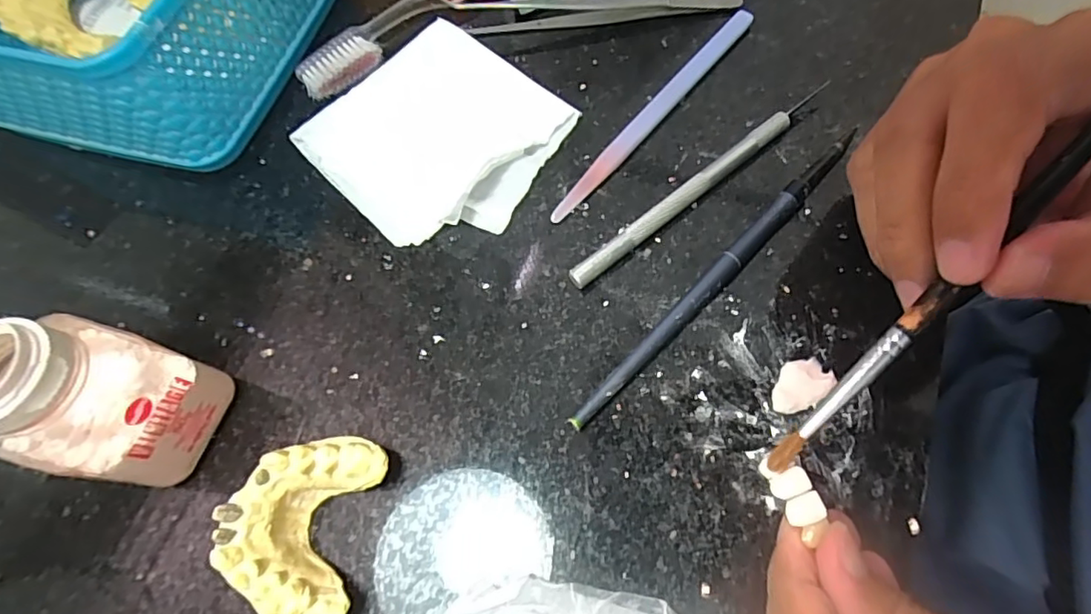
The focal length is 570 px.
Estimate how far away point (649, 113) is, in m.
0.247
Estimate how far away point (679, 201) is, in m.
0.227
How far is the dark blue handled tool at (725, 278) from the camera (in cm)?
21.5
